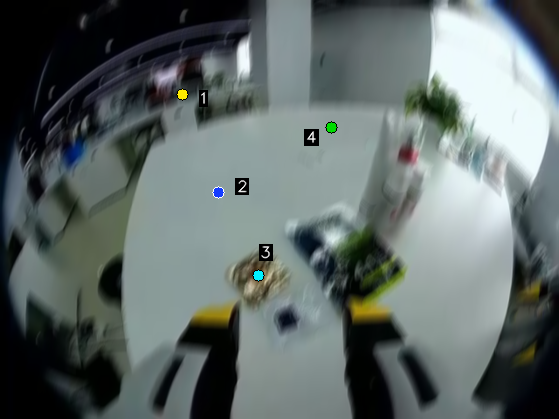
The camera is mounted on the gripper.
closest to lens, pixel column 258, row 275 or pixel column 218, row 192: Pixel column 258, row 275
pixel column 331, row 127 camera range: 0.616 meters
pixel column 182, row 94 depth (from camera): 2.334 meters
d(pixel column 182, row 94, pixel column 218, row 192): 3.449 meters
